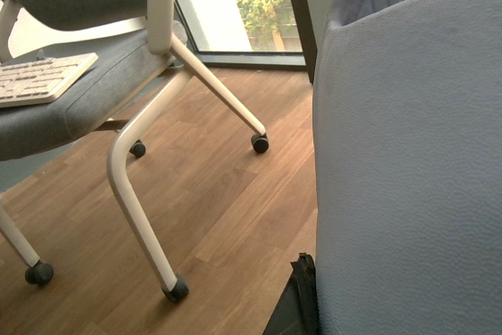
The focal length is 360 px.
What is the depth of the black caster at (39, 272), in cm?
94.9
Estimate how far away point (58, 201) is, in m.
1.268
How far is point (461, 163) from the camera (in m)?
0.062
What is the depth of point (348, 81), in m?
0.081
